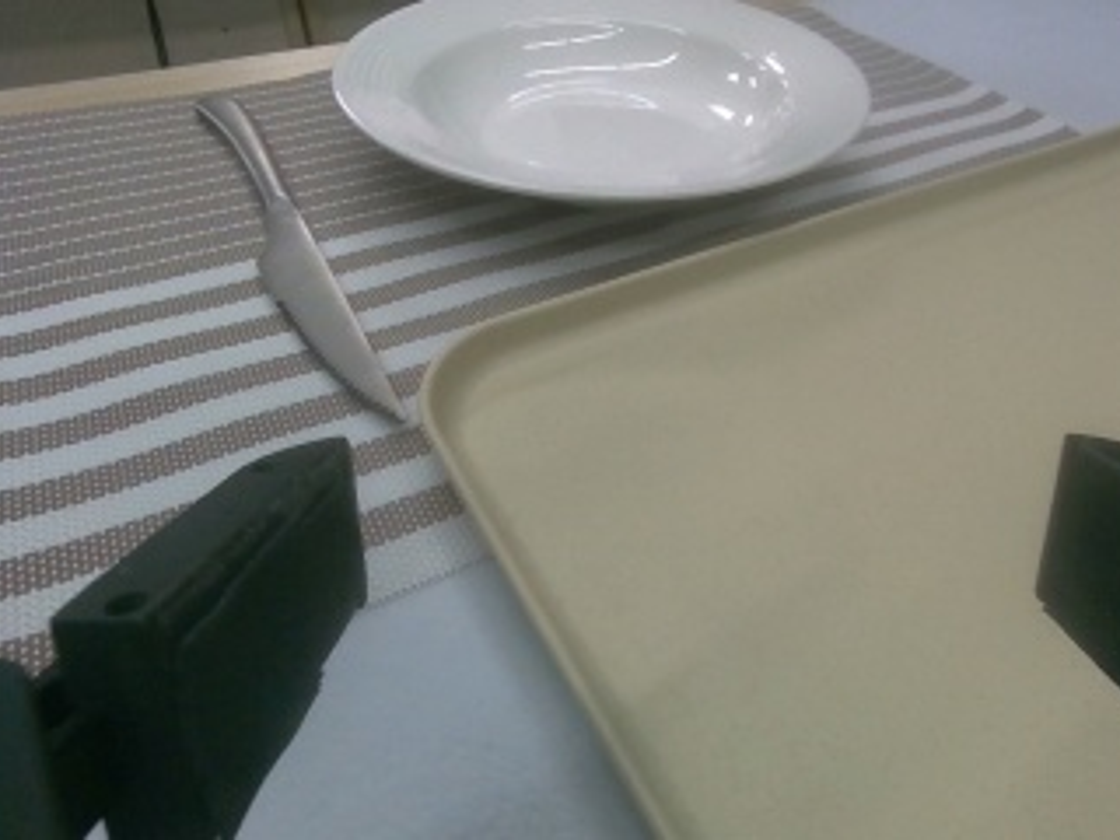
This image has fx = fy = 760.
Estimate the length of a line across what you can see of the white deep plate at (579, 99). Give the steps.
Real size: about 19.7 cm
Edge pixels: (341, 101), (866, 101)
Apparent size = 866 - 341 = 525 px
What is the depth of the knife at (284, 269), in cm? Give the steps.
Real size: about 1.9 cm
Edge pixels: (265, 280), (318, 252)
Apparent size = sqrt((318 - 265)^2 + (280 - 252)^2) = 60 px
Distance from the camera = focal length * real size / apparent size = 760 * 1.9 / 60 = 24.1 cm
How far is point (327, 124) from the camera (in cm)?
33.0
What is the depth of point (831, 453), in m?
0.206
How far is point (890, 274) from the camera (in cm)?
26.5
